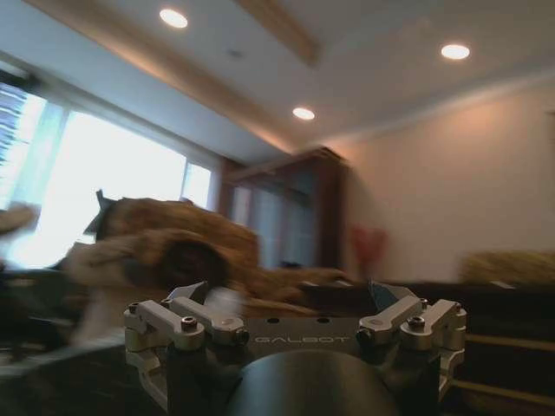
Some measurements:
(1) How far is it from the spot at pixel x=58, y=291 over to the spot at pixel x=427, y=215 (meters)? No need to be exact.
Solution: 3.0 m.
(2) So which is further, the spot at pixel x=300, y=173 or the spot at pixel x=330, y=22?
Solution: The spot at pixel x=300, y=173.
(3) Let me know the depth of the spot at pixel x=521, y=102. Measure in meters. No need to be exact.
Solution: 2.7 m.
